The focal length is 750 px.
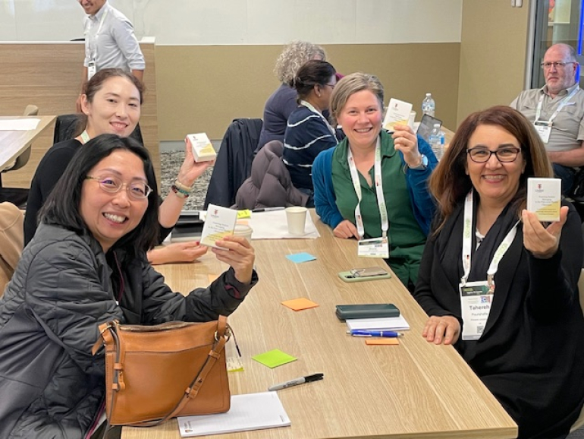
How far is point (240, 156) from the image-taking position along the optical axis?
4.88 metres

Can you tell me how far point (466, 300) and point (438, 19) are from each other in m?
7.24

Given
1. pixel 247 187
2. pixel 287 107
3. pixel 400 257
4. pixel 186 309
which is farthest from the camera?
pixel 287 107

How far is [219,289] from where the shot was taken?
2207 millimetres

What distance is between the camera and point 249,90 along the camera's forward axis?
8914 millimetres

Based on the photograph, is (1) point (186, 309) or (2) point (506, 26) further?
(2) point (506, 26)

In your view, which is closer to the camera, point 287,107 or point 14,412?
point 14,412

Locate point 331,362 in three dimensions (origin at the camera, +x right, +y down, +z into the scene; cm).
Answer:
(11, 39, 205)

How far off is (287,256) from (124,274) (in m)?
0.88

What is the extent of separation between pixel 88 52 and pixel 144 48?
620 millimetres

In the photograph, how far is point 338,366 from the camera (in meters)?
2.02

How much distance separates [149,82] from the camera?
281 inches

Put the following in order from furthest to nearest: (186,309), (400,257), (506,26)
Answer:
(506,26), (400,257), (186,309)

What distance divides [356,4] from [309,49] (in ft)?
11.8

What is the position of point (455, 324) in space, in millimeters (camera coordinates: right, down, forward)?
(494, 317, 2279)

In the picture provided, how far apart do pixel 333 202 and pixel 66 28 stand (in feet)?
20.0

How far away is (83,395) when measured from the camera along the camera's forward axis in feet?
6.35

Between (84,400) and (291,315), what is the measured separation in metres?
0.71

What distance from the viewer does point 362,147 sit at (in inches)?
132

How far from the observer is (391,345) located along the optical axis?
7.05 feet

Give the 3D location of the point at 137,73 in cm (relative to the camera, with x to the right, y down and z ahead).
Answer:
(-132, -125, 648)

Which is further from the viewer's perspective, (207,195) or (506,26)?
(506,26)

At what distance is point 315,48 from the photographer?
18.5 ft
